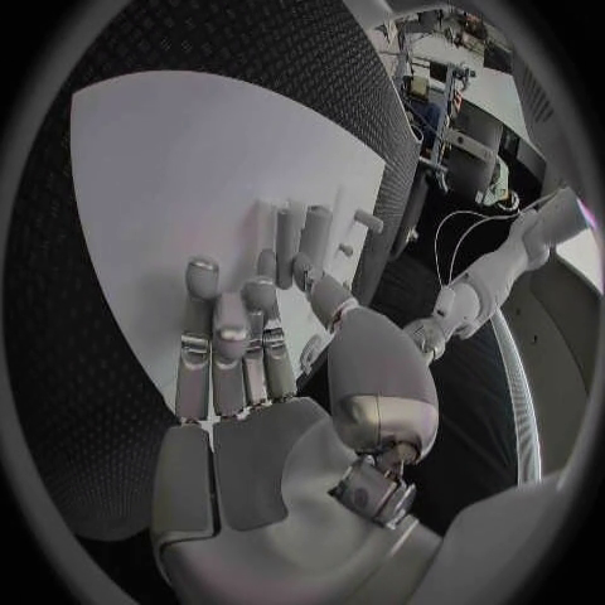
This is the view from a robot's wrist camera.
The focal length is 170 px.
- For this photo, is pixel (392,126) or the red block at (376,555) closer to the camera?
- I can't answer that: there isn't a red block in the photo.
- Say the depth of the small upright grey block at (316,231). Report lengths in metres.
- ~0.138 meters
